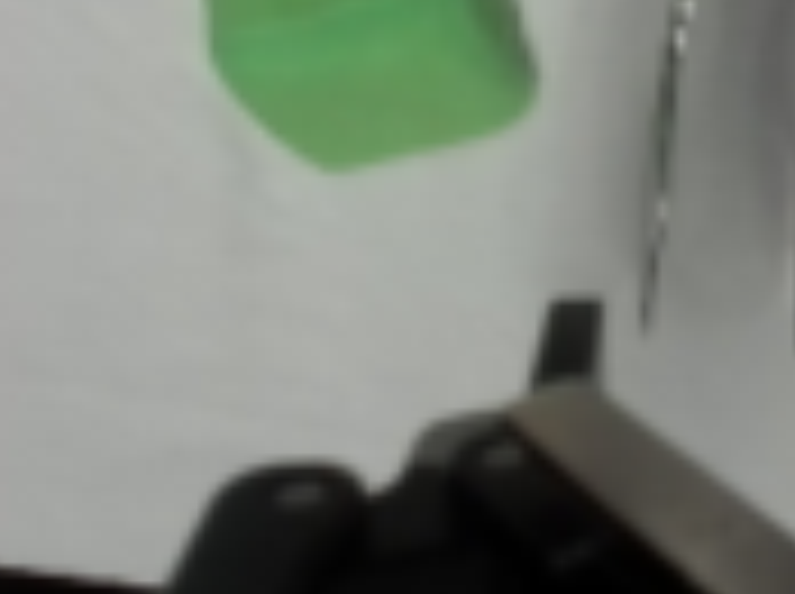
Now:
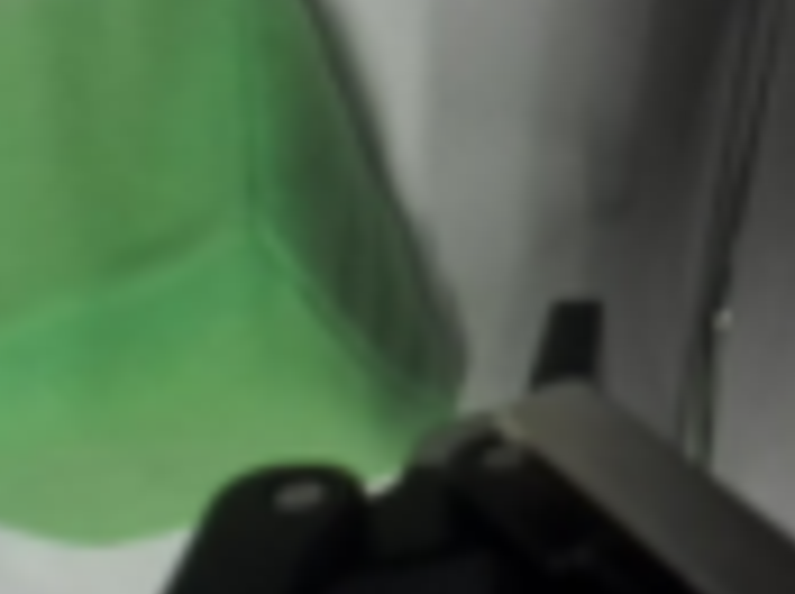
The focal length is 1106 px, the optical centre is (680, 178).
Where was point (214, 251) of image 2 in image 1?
out of view
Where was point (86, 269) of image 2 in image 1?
out of view
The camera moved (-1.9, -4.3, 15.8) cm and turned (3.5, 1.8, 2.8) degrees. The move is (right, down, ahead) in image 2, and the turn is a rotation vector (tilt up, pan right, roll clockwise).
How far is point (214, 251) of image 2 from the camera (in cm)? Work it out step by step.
Same point in image 1: out of view, so can't triangulate
Estimated depth ≈ 15.2 cm
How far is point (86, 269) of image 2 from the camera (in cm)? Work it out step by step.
Same point in image 1: out of view, so can't triangulate
Estimated depth ≈ 15.5 cm
